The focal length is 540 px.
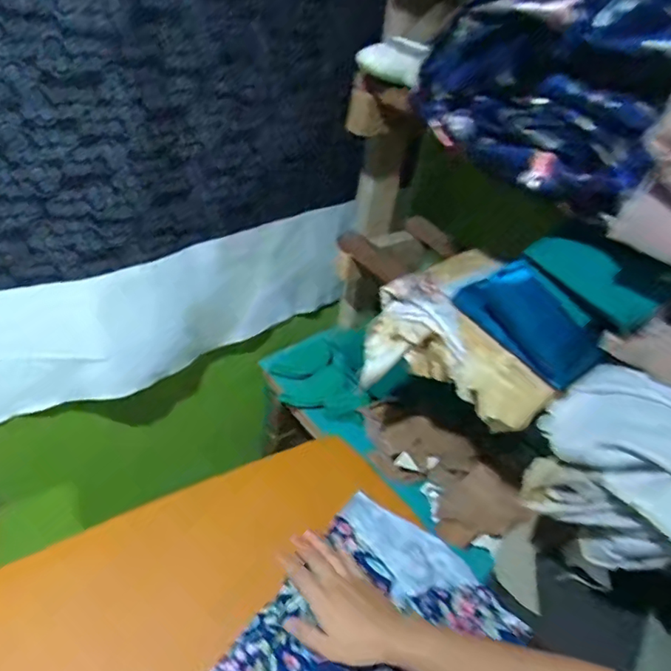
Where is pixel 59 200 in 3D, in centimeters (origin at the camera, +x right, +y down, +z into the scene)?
(-33.3, -16.2, 64.2)

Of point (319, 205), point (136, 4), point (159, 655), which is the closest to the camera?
point (136, 4)

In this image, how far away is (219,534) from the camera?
0.76 meters

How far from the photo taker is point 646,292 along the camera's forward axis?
1.740ft

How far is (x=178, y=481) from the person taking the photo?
108.4 centimetres

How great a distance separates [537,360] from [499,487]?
28.5cm

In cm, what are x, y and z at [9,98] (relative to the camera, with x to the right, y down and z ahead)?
(-34.1, -24.8, 55.5)

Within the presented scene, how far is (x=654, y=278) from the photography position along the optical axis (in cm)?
50.5

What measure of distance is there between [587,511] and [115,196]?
0.65 metres

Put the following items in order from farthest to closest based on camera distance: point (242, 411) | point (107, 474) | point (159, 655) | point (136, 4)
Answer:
point (242, 411) → point (107, 474) → point (159, 655) → point (136, 4)

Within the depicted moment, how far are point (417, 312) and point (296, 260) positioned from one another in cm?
36.5

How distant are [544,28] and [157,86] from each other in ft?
1.40

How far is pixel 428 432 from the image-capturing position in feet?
2.94

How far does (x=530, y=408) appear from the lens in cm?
60.2

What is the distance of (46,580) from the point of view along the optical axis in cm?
68.2

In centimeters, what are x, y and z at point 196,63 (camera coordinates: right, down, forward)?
(-17.0, -33.2, 65.4)

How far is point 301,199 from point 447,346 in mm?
381

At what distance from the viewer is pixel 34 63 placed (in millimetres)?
550

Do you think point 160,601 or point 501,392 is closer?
point 501,392

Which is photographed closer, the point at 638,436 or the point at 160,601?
the point at 638,436

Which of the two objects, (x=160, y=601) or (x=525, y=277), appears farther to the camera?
(x=160, y=601)

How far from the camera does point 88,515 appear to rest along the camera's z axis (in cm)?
99.7

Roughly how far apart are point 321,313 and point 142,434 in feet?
1.39
